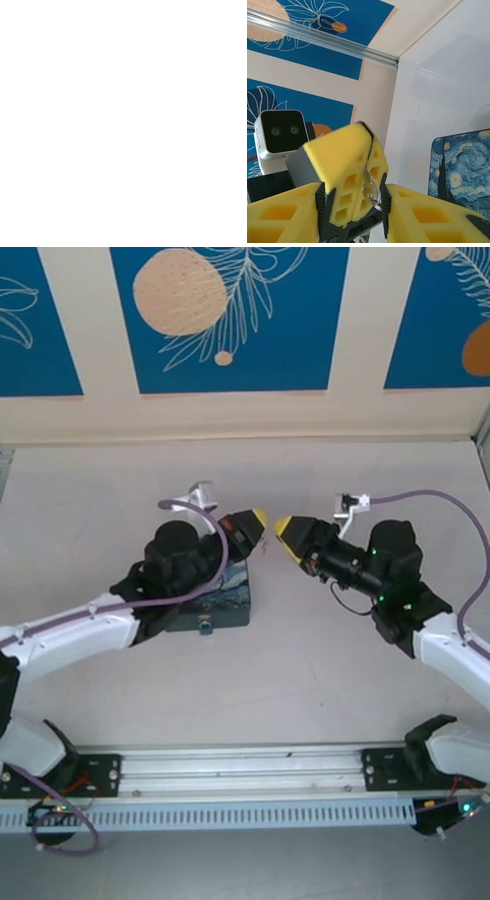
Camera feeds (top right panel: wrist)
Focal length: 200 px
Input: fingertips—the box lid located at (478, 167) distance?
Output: I estimate 228 millimetres.
